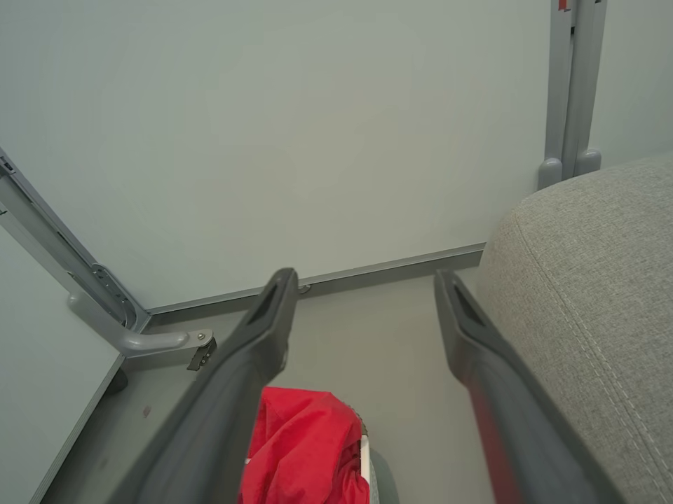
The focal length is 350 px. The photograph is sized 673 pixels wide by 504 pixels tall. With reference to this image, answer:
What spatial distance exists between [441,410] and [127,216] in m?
0.692

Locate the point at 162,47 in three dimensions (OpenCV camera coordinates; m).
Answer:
(-0.260, -0.307, 0.516)

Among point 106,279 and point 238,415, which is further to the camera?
point 106,279

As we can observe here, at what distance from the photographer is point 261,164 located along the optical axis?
2.045 feet

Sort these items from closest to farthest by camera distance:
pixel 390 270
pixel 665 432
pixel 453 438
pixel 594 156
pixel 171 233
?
pixel 665 432, pixel 453 438, pixel 594 156, pixel 171 233, pixel 390 270

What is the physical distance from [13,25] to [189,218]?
1.268 feet

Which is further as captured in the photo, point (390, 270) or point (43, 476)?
point (390, 270)

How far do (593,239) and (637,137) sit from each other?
0.452 m

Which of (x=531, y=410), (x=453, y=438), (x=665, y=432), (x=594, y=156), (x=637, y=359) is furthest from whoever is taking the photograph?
(x=594, y=156)

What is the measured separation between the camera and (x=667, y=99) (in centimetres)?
50.5

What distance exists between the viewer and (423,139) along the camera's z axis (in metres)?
0.578

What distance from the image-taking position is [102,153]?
62.8cm

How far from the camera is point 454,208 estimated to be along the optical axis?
2.144ft

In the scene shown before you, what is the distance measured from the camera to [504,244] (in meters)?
0.350

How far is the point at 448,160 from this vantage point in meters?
0.598

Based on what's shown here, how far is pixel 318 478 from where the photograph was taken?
1.029 ft

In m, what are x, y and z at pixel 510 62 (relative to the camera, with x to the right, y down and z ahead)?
(0.263, -0.288, 0.500)

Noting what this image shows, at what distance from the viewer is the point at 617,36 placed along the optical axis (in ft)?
1.517

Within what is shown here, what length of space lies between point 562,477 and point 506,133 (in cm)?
61.8

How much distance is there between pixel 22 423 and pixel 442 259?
82.2cm

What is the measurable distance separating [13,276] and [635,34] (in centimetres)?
105.3

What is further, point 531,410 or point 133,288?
point 133,288

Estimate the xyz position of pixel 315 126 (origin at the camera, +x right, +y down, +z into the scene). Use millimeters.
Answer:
(-35, -211, 577)
